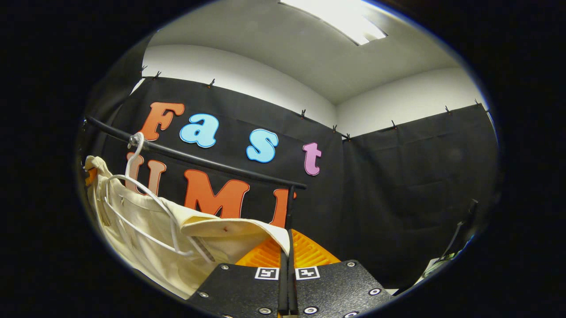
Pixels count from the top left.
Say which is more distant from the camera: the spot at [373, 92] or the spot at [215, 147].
The spot at [373, 92] is the farther one.
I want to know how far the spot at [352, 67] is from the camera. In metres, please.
I'd say 1.58 m.
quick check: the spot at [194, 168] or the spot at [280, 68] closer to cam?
The spot at [194, 168], it seems.
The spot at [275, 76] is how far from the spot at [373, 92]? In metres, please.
Straight line: 1.76 m.
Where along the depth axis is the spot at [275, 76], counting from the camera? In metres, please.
Somewhere near 1.87 m.
